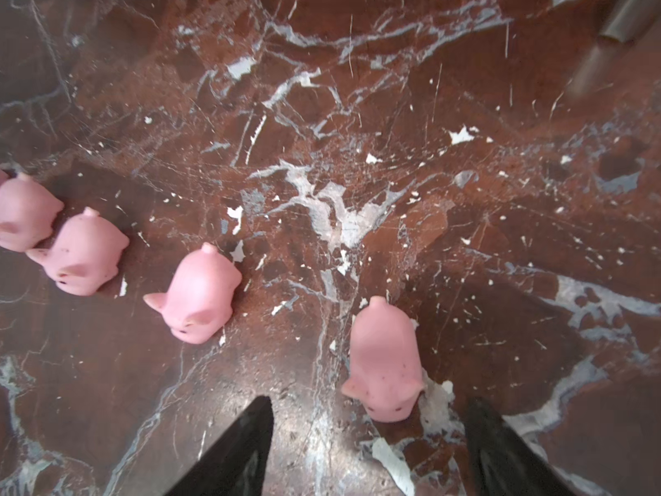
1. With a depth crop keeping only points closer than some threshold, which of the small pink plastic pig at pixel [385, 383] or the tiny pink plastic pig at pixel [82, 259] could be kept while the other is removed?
the small pink plastic pig
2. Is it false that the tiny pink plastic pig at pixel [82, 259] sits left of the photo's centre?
no
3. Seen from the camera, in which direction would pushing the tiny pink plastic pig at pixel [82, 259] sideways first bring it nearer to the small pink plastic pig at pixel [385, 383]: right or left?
right
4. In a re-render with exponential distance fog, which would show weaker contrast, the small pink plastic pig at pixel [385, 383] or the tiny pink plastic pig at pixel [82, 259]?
the tiny pink plastic pig
